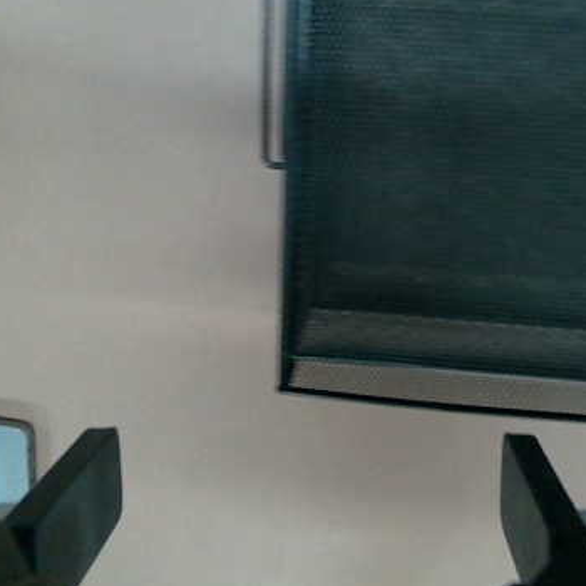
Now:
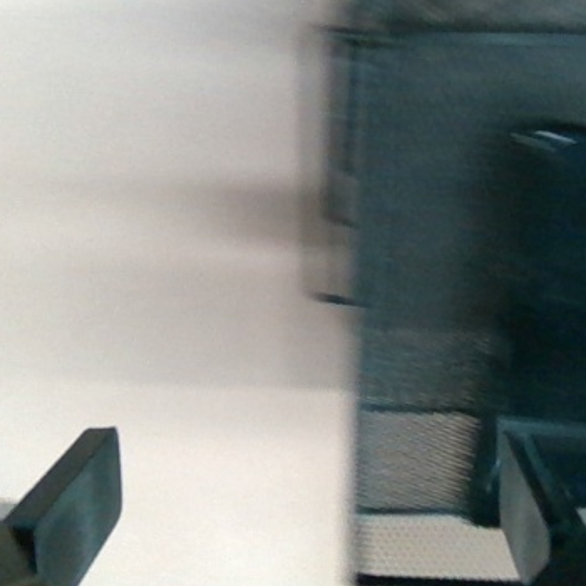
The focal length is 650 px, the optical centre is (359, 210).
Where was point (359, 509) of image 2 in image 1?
[289, 352]
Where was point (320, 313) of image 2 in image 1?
hidden
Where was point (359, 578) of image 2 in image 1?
[283, 387]
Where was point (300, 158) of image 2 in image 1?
[279, 109]
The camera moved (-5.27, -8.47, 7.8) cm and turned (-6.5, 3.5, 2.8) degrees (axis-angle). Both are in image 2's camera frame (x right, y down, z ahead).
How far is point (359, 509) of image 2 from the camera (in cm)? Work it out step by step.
Match in image 1: (289, 352)
Lens distortion: small
Without the rotation = (289, 352) rotated by (6.5, -3.5, -2.8) degrees = (255, 281)
Shift in y = 281 - 509 = -228 px
Pixels from centre = 281 - 210 = 71 px
Depth = (focal length · move down - pixels from centre · move ahead) / shift = (650 · (-8.47) - 71 · 7.8) / (-228) = (-5505.5 - 553.8) / (-228) = -6059.3 / (-228) = 26.6 cm
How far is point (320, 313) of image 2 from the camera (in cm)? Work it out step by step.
Match in image 1: hidden, so can't triangulate
Depth ≈ 37.3 cm
